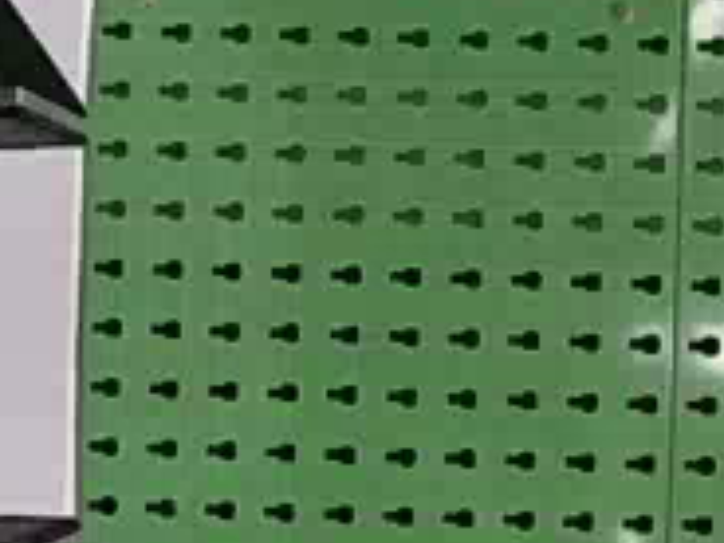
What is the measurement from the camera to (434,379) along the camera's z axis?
708 millimetres

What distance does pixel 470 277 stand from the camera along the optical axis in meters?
0.730

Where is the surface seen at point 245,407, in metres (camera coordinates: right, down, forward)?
(-0.096, 0.115, 0.723)

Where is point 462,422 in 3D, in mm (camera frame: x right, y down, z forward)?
(85, 128, 703)

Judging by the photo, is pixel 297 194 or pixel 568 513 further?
pixel 297 194

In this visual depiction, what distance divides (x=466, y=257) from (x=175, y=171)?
257 mm

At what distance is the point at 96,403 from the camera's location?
2.413 ft

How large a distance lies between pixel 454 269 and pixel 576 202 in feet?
0.385

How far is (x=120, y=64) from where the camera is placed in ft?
2.483

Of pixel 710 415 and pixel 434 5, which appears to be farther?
pixel 434 5

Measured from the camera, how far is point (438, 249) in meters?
0.717

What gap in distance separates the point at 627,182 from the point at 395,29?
23.6 centimetres

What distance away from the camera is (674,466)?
68.2 cm

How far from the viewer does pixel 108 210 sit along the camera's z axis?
0.754m

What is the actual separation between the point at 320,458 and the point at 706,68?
46.4cm

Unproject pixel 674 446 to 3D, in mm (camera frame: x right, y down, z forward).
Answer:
(263, 147, 683)

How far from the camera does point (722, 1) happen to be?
71.0 cm

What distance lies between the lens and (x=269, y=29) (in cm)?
74.7

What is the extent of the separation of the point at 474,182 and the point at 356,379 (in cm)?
19.3

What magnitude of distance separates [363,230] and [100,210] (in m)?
0.226

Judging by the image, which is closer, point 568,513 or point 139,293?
point 568,513
